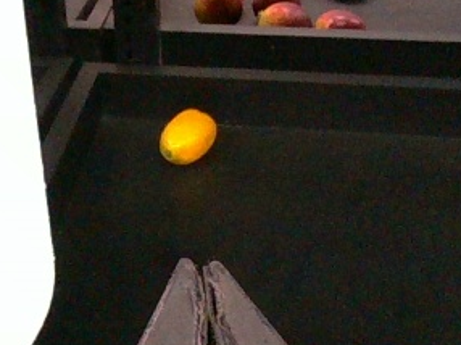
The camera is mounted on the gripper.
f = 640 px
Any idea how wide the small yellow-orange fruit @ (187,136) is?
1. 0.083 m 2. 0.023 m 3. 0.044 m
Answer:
1
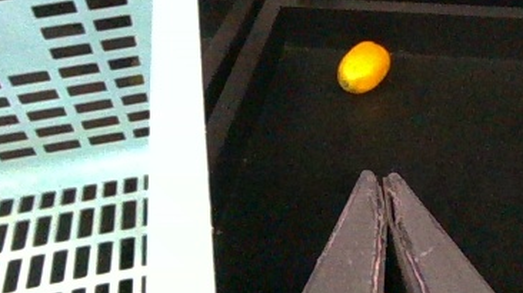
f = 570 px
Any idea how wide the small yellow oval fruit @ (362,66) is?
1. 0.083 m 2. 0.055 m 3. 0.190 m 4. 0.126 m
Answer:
1
